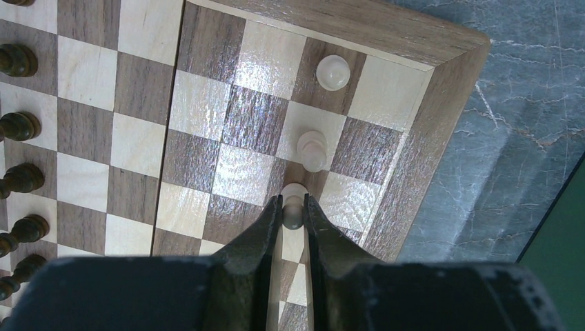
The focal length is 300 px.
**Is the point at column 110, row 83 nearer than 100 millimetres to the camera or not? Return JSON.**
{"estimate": false}

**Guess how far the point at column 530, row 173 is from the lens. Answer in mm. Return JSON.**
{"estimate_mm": 182}

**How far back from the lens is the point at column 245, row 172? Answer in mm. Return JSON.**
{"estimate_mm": 162}

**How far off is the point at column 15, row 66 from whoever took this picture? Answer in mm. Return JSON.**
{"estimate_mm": 141}

